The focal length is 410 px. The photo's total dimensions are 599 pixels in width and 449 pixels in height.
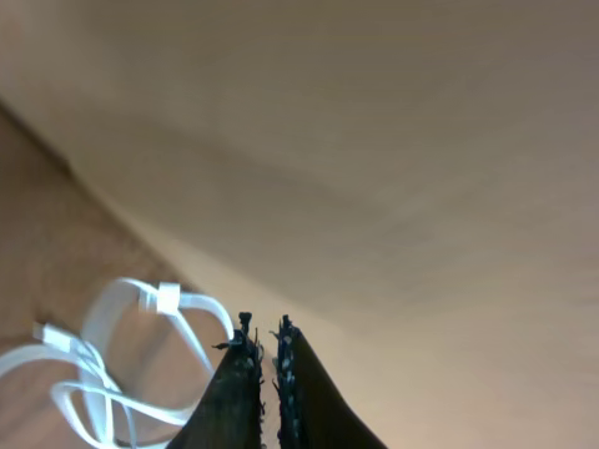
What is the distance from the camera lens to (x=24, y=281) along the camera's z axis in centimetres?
23.9

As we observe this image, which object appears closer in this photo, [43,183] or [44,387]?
[44,387]

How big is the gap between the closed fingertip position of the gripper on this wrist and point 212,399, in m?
0.03

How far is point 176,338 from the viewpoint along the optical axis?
263 mm

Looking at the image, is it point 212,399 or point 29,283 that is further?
point 29,283

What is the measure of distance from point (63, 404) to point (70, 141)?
0.548 feet

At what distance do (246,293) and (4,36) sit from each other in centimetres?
22.2

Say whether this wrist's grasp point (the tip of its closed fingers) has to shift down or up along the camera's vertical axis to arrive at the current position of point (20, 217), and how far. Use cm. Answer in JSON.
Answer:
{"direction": "up", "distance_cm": 3.9}

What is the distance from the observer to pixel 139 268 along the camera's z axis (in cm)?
26.6

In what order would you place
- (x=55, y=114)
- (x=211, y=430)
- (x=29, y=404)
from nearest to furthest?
(x=211, y=430) → (x=29, y=404) → (x=55, y=114)

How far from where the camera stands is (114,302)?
255 mm

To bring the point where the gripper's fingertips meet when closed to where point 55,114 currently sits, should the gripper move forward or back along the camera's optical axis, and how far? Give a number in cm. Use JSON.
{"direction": "forward", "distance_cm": 15.1}

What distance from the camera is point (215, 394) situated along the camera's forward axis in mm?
68

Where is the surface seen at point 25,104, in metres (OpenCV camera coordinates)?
(-0.188, -0.083, 0.259)

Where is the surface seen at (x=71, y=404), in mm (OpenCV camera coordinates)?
(-138, 110, 232)

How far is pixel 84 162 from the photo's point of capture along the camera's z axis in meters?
0.26

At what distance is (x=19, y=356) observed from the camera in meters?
0.23

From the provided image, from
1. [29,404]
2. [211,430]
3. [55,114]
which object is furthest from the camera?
[55,114]

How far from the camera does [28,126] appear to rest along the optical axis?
0.26 m

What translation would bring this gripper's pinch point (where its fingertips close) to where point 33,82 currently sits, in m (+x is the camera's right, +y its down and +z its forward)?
(-0.159, -0.125, 0.145)

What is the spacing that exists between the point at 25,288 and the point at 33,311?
0.050 feet

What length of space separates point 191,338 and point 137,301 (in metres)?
0.04

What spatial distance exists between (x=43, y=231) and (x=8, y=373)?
0.291 feet

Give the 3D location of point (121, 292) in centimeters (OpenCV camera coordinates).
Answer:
(-11.8, 4.5, 25.8)

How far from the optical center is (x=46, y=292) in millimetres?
242

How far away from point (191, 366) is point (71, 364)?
74 millimetres

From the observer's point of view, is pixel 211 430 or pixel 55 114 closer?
pixel 211 430
